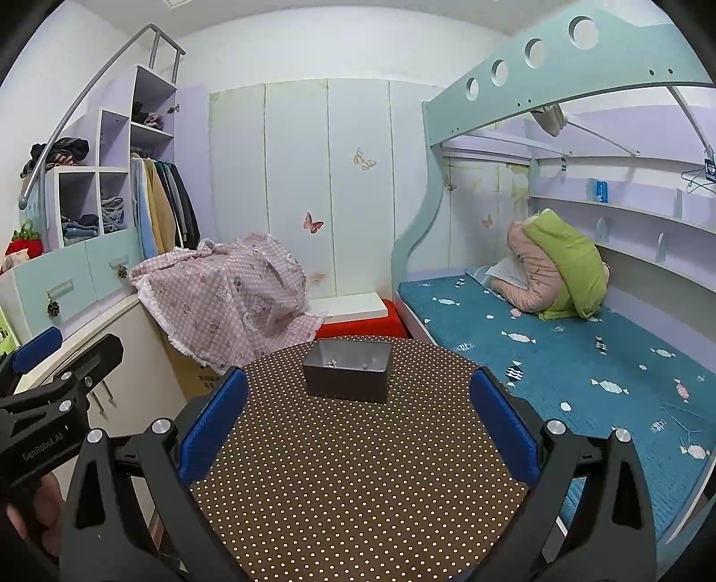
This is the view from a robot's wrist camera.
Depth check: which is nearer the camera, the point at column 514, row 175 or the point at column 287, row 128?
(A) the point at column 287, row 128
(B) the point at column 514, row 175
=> A
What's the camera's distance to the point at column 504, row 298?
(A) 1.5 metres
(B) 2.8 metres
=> A
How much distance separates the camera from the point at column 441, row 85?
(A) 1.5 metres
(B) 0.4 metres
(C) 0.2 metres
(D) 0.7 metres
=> A
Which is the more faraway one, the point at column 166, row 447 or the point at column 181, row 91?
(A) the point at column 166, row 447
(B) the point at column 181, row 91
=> B
